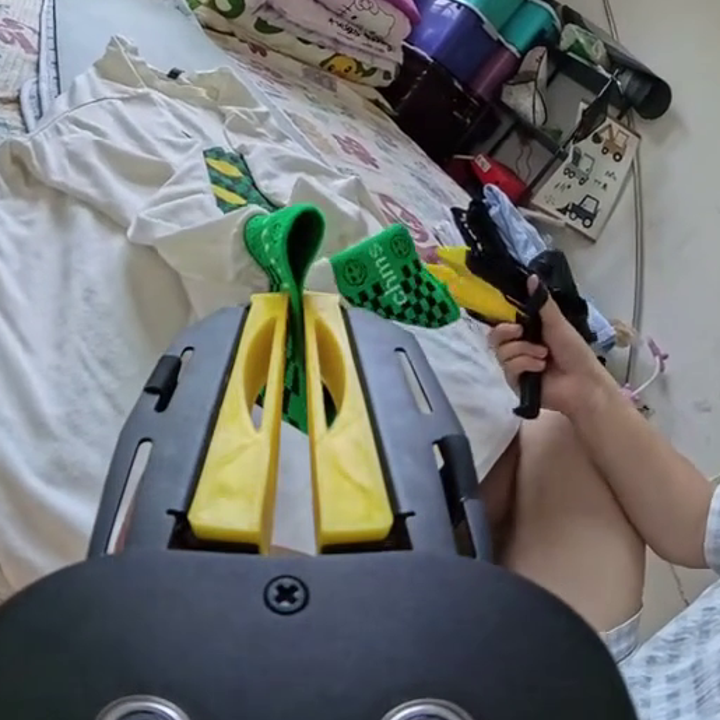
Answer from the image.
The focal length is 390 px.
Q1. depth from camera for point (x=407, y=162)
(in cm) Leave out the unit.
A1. 114.2

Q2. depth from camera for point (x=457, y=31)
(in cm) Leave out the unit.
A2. 150.2

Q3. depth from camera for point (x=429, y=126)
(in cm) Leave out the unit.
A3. 191.4

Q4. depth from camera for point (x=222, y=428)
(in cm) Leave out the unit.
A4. 7.8

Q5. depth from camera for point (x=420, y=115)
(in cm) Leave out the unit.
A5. 182.2

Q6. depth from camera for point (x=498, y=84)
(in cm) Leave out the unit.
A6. 184.1

